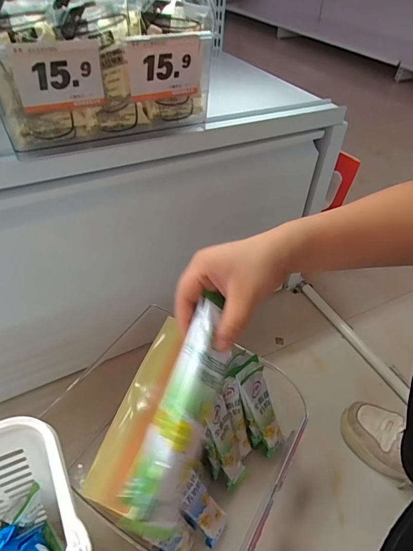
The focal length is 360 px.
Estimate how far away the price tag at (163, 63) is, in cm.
38.8
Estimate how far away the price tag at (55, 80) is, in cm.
34.7
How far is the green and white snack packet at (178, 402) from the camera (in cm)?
26.9
